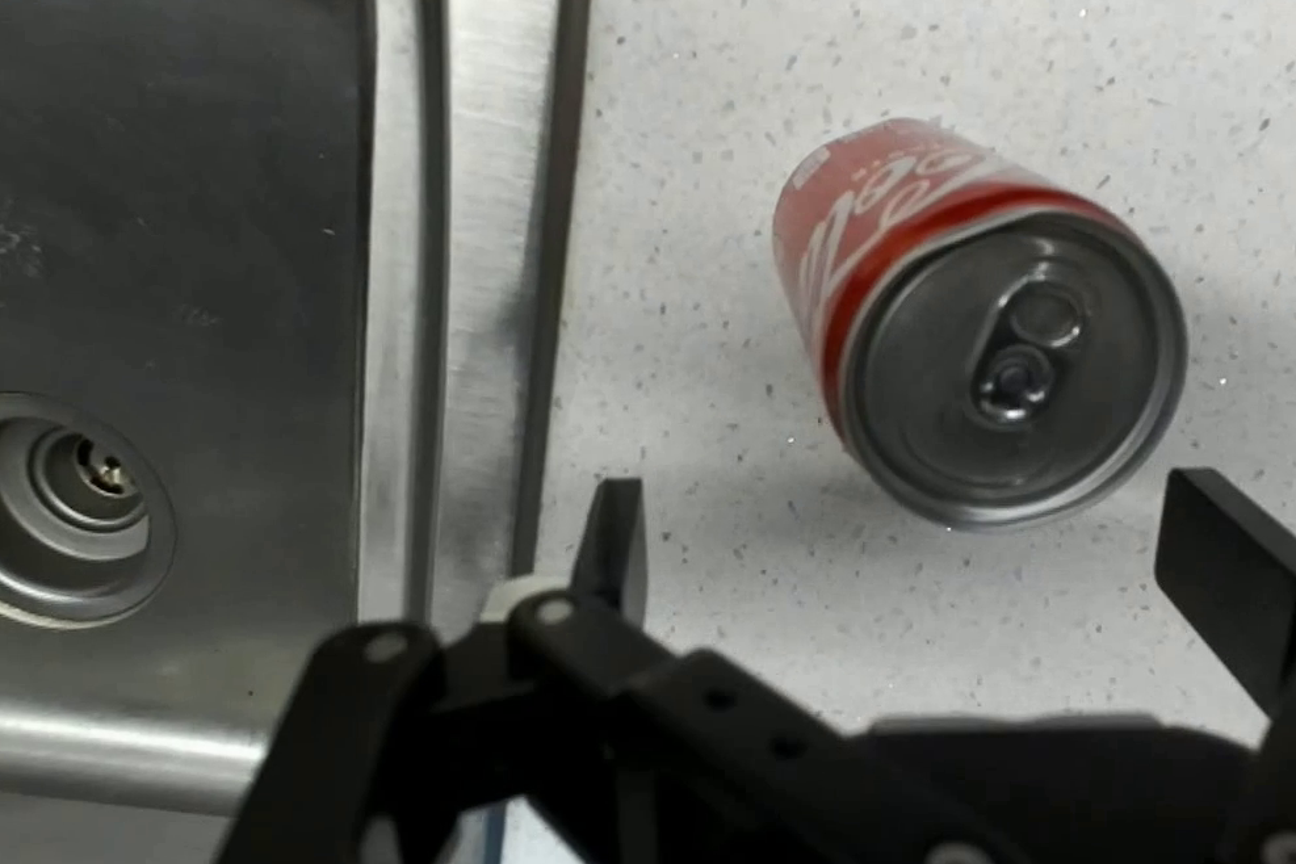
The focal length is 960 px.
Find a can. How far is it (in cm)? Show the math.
Pixel: (984, 298)
Opposite edges: (816, 372), (1152, 256)
Apparent span = √((1152 - 816)² + (372 - 256)²) = 355 px
True span ≈ 5.2 cm
Depth = focal length × true span / apparent span = 960 × 5.2 / 355 = 14.1 cm
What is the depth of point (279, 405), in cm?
39.8
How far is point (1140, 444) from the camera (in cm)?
15.6
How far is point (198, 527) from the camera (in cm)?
42.5
